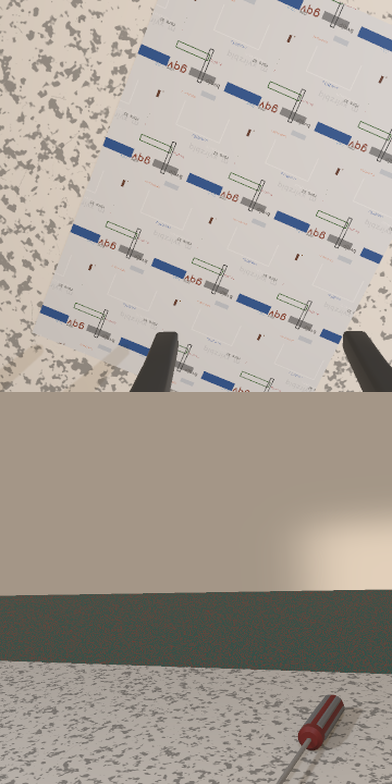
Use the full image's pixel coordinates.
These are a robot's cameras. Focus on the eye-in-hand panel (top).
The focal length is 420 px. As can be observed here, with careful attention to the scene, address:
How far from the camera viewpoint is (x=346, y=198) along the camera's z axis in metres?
0.283

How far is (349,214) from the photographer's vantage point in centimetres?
28.5

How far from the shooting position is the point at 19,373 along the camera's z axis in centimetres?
32.9

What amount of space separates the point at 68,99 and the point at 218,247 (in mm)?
144

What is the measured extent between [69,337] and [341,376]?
20.3 cm

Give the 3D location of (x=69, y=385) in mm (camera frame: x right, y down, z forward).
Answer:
(-95, 144, 327)

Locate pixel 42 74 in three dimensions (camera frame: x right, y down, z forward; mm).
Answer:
(-102, -82, 292)

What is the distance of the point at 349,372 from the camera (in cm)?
30.3

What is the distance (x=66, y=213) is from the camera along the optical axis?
1.004 ft

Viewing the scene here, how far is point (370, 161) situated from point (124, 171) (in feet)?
0.554

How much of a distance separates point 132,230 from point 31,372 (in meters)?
0.137

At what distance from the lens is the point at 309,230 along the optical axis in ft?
0.949

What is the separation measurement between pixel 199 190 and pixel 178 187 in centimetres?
1.5

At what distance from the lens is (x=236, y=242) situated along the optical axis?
296 millimetres

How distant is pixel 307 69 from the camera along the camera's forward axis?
27.3 centimetres

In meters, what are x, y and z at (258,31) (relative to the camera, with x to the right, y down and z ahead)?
(0.041, -0.107, 0.273)

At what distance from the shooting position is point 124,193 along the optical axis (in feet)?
0.981
